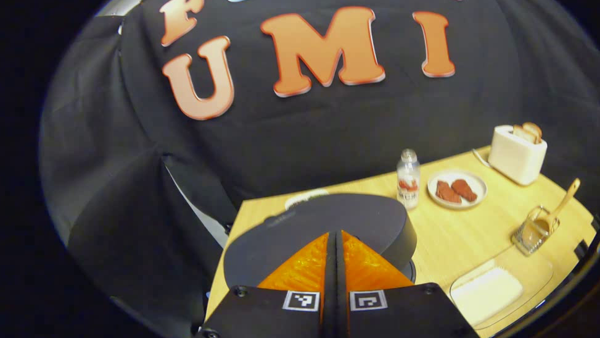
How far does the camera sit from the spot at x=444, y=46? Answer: The spot at x=444, y=46 sits about 0.405 meters away.
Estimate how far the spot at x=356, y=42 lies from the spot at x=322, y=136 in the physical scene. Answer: roughly 0.358 meters
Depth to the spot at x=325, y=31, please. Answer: Close to 0.432 meters.
